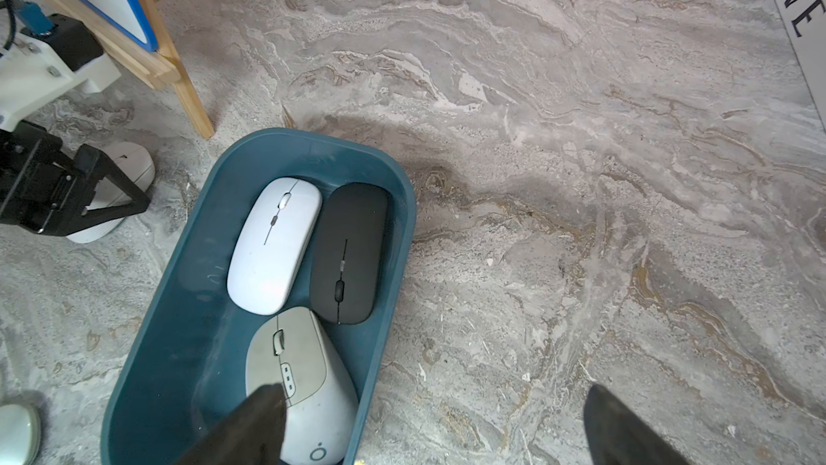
Operator: How far in the gripper's pointing direction does the storage box at (180, 330) lie beyond the fingertips, in inches? Tell me briefly.
Robot: Approx. 4.8 in.
Operator: L/R offset to the storage box at (180, 330) from the tips, in inches? Reply in plain English.
Robot: 7.5 in left to line up with the storage box at (180, 330).
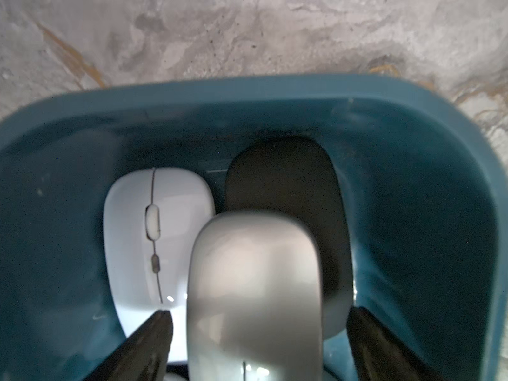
Operator: How far in the gripper's pointing direction does the white scroll-wheel mouse at (155, 230) lie beyond the fingertips, in inches? Tell me briefly.
Robot: Approx. 0.7 in.
Operator: L/R offset to the white scroll-wheel mouse at (155, 230) from the tips, in inches? Reply in plain English.
Robot: 1.9 in left to line up with the white scroll-wheel mouse at (155, 230).
